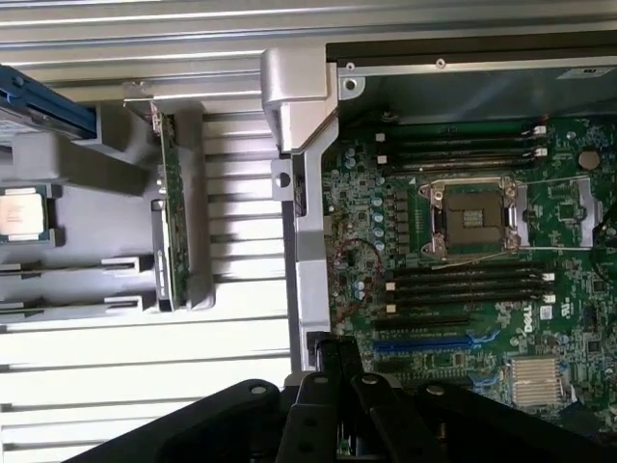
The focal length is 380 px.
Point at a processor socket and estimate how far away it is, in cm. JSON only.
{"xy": [472, 217], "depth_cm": 35.8}
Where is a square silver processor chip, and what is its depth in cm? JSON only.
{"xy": [21, 214], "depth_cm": 35.4}
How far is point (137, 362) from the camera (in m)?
0.380
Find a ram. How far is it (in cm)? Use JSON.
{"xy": [75, 270], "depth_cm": 36.1}
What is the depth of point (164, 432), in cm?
8.1
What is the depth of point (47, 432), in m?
0.381
